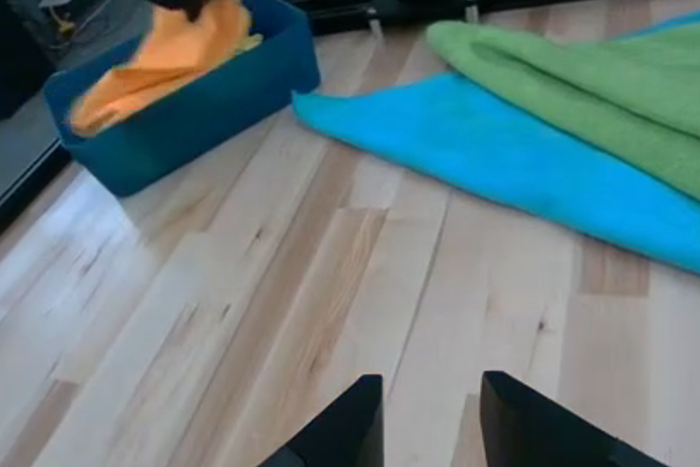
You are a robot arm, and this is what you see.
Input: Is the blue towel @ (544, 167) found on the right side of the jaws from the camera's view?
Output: Yes
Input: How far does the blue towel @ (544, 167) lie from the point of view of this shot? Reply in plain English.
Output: About 39 centimeters.
